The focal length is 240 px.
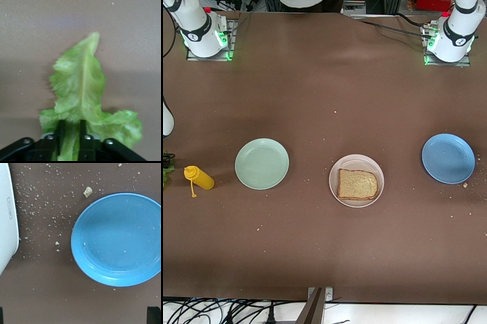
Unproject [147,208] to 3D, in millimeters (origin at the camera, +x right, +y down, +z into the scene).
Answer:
(122, -65, 434)

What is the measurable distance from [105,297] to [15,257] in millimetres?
212

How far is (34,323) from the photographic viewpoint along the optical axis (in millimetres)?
590

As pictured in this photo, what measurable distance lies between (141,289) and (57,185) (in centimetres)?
28.8

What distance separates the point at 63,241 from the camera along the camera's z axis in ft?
1.605

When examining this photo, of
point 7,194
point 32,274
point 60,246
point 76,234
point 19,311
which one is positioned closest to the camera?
point 7,194

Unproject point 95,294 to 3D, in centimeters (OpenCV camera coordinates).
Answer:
(3.3, 11.0, 54.6)

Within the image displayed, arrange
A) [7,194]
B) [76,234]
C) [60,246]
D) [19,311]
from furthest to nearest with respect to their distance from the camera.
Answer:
[19,311] → [60,246] → [76,234] → [7,194]

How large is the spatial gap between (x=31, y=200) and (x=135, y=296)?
12.00 inches

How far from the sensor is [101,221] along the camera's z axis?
45.7 cm

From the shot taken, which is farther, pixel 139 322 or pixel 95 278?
pixel 139 322

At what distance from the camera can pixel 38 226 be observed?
0.475 m

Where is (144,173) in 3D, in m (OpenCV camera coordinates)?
(0.114, -0.124, 0.421)

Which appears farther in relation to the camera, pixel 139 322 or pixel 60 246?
pixel 139 322

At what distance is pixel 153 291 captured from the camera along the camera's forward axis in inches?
21.25

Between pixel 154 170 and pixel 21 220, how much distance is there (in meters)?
0.264

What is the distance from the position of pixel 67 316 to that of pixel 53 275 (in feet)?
0.378

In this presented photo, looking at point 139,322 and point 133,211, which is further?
point 139,322

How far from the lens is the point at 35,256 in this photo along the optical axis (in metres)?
0.507

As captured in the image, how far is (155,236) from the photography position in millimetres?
467

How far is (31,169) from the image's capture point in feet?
1.391

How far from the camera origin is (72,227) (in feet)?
1.553

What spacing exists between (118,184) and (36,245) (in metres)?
0.202
